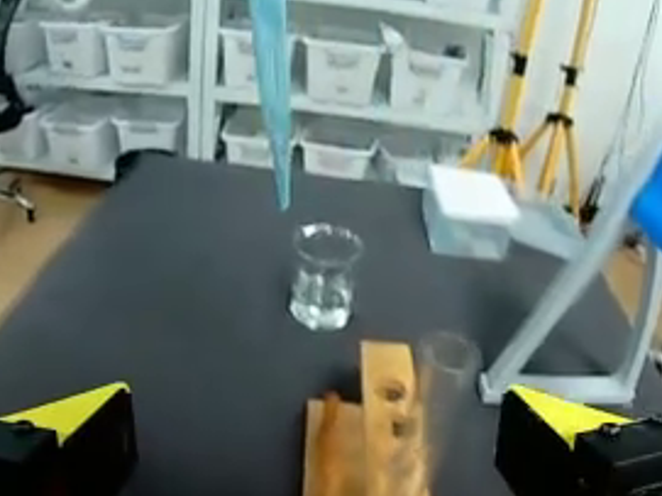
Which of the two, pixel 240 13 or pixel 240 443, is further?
pixel 240 13

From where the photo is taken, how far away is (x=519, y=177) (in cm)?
176.5

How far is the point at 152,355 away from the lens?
0.441m

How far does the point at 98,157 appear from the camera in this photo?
6.666 feet

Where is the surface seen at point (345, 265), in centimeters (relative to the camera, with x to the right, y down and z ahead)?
(1.3, 1.5, 46.0)

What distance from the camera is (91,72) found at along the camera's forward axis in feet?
6.071

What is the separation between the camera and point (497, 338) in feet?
1.686

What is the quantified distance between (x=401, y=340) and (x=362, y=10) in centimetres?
188.5

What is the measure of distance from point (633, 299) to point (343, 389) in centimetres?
202.6

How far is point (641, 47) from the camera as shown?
6.895 ft

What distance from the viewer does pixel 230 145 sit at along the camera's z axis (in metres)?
2.050

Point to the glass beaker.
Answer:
[326, 272]

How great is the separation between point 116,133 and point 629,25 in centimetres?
248.2

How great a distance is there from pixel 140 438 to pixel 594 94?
255.1 cm

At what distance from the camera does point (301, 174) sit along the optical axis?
2.624ft

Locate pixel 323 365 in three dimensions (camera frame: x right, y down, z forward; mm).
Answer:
(-6, 107, 462)

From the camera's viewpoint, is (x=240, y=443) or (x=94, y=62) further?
(x=94, y=62)

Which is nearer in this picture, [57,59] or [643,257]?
[57,59]
